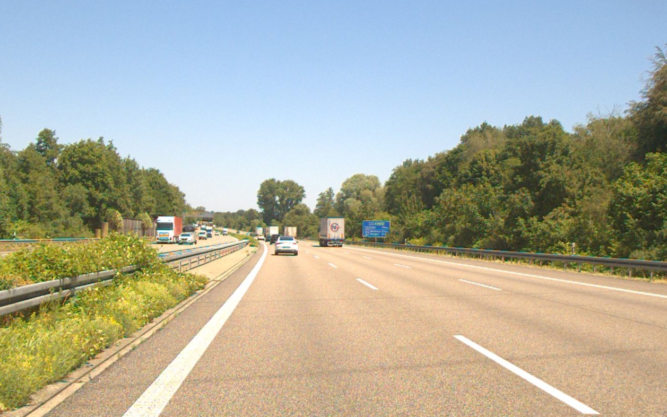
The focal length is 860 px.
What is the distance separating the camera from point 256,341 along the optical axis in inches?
481

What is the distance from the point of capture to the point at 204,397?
8.06 metres

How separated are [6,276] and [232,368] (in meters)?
3.22

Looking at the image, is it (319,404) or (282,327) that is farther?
(282,327)

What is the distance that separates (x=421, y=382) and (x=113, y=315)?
5.67 meters

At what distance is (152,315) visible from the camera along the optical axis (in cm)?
1512

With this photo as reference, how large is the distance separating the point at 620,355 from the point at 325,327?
5.02 meters

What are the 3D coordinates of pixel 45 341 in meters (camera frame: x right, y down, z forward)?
(-3.16, 1.39, 9.31)

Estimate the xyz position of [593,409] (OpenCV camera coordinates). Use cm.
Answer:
(231, 171, 765)

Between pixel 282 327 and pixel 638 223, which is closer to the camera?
pixel 282 327

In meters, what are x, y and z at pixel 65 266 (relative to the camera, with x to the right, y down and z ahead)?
(-4.37, 0.90, 13.83)

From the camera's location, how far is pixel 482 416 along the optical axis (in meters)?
7.34

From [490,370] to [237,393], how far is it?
3.19 meters

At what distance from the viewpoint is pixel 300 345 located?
12065 mm

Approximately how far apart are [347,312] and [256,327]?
3.40 meters

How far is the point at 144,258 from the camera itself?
21499mm

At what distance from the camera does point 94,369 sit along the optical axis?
9.97m

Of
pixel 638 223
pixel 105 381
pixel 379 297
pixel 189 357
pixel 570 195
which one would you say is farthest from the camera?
pixel 570 195

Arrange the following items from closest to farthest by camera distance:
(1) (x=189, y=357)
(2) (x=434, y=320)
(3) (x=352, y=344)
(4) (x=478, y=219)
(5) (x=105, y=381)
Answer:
(5) (x=105, y=381) → (1) (x=189, y=357) → (3) (x=352, y=344) → (2) (x=434, y=320) → (4) (x=478, y=219)

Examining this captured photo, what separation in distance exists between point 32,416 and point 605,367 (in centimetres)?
645

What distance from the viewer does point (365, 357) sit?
1075 cm

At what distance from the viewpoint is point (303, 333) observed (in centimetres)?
1331

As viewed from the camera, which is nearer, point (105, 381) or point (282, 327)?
point (105, 381)
